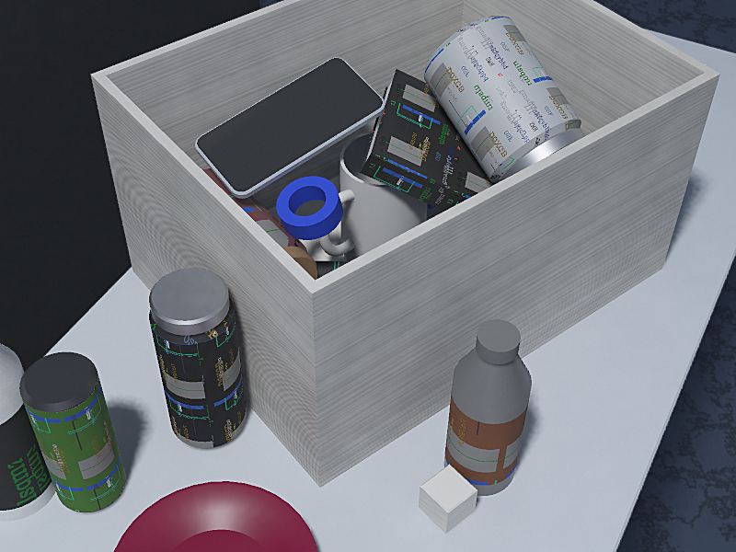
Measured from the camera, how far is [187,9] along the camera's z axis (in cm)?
140.4

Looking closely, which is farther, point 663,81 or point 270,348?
point 663,81

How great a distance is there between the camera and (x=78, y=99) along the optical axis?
4.142 feet

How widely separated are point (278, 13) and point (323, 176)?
20.8 cm

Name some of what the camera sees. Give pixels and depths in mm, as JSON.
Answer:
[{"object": "jar", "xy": [198, 356], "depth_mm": 755}]

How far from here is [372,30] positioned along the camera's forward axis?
98.3 centimetres

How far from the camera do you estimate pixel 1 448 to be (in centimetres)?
73.3

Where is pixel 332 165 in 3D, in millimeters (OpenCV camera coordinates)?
(-36, -113, 1061)

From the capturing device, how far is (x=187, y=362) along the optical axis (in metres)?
0.759

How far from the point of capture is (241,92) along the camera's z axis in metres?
0.925

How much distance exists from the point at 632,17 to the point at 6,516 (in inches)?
100.48

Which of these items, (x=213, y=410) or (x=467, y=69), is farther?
(x=467, y=69)

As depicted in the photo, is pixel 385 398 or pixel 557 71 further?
pixel 557 71

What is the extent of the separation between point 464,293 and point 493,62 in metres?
0.203

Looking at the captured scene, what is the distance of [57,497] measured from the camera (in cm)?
80.8

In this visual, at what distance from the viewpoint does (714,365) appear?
6.733 ft

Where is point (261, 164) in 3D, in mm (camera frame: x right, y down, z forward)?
(-89, -93, 873)

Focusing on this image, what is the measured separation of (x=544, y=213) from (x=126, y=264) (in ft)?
2.779
